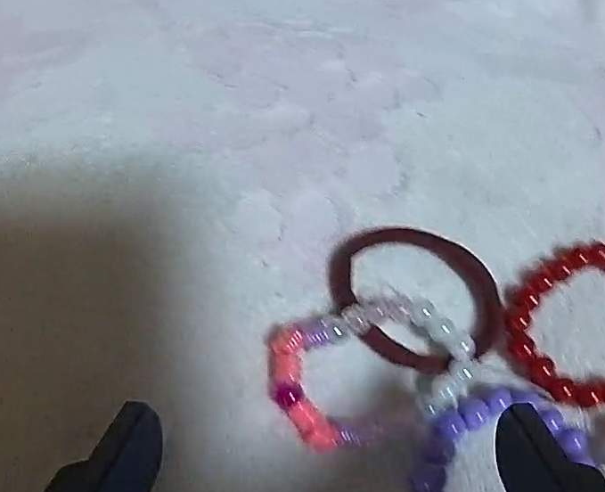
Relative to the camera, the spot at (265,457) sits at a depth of 12.6 cm.
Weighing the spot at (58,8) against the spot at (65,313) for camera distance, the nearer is the spot at (65,313).
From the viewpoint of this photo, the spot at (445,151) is 19.9 cm away.
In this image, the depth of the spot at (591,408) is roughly 14.7 cm.
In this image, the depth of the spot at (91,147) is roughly 17.4 cm.
